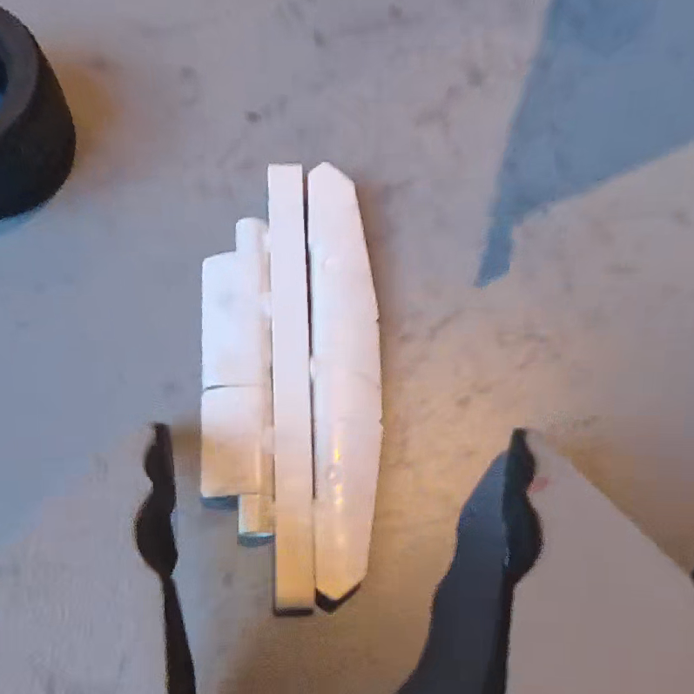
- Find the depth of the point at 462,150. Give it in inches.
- It's roughly 7.4 inches from the lens.
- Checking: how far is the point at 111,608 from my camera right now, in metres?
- Somewhere near 0.082 metres.
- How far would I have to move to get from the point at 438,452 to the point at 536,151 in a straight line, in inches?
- 3.3 inches or so.
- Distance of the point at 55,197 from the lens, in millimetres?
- Looks like 179 millimetres.
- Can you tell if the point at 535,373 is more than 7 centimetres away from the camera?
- yep
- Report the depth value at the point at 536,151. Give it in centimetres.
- 19.0 centimetres from the camera.
